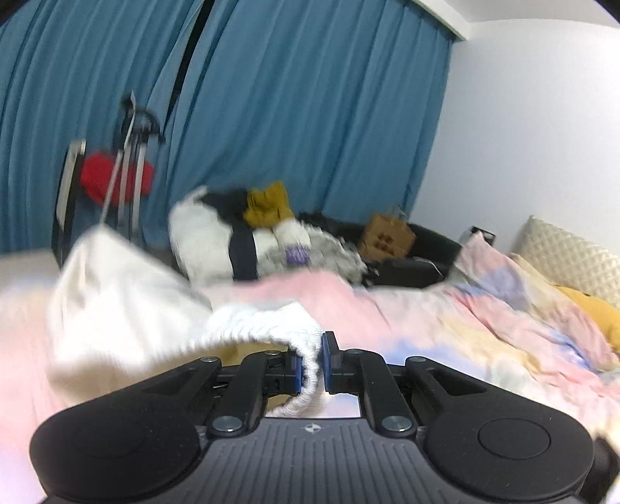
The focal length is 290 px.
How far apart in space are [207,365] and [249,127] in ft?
5.061

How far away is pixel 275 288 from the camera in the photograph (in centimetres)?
73.0

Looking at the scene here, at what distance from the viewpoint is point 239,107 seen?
4.188 ft

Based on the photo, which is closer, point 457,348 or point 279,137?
point 457,348

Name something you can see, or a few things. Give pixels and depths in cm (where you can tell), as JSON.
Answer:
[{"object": "ribbed elastic band", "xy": [267, 326]}, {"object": "red-draped stand", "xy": [116, 178], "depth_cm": 105.0}, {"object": "garment", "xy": [116, 295]}]

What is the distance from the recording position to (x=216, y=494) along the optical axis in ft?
0.124

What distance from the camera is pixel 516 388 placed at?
0.554m

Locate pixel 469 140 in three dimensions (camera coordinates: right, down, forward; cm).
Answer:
(111.7, -93.1, 168.7)

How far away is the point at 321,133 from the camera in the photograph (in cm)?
153.6

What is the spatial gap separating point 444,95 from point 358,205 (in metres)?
1.198

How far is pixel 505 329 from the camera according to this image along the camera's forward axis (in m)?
0.828

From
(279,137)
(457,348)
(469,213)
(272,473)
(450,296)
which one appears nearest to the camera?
(272,473)

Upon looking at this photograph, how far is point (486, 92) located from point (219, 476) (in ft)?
7.685

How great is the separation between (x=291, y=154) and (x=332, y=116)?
0.333 m

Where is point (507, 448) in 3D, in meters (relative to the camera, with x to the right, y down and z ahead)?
(0.042, 0.039, 0.043)

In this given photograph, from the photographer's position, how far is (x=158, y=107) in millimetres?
1113

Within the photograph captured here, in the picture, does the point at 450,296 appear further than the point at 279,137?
No

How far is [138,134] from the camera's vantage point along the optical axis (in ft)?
3.211
